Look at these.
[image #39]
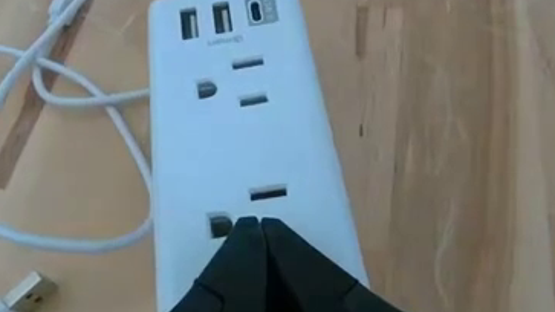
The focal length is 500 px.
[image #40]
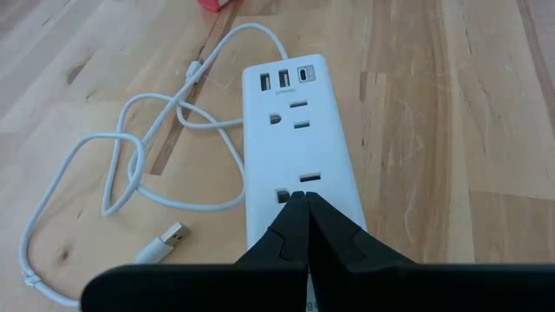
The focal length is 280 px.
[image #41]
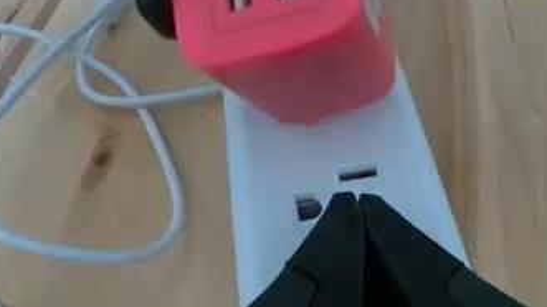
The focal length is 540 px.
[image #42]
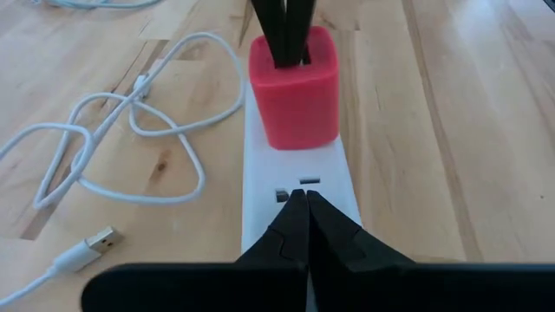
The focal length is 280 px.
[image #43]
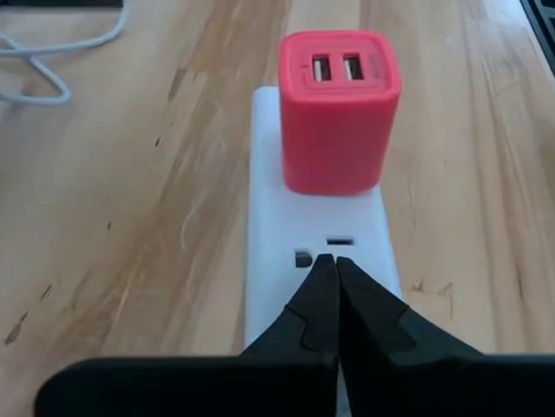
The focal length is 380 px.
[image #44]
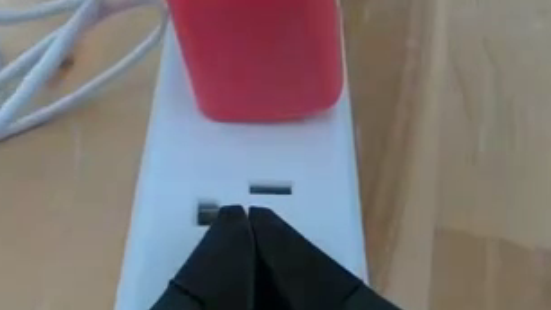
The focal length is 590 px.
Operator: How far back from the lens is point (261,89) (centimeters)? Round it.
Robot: 12 centimeters
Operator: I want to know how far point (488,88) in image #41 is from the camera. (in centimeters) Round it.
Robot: 15 centimeters
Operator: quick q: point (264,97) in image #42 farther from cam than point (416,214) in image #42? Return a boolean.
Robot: false
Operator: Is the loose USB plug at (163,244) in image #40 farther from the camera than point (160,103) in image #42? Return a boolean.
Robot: false
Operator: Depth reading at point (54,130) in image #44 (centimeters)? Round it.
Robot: 17 centimeters
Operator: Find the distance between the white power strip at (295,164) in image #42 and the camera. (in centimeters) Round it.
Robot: 12 centimeters
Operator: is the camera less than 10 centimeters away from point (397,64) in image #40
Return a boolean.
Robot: false
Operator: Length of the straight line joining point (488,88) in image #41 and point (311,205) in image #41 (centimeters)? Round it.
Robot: 7 centimeters
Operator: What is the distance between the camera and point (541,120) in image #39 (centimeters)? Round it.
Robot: 17 centimeters
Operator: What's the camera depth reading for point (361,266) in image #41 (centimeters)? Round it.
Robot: 8 centimeters
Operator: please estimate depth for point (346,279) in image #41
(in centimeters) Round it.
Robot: 7 centimeters
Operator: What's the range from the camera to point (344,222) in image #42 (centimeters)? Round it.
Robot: 8 centimeters
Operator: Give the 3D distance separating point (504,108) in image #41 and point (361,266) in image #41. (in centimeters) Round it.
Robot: 9 centimeters
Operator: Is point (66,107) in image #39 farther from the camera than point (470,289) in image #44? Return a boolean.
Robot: true
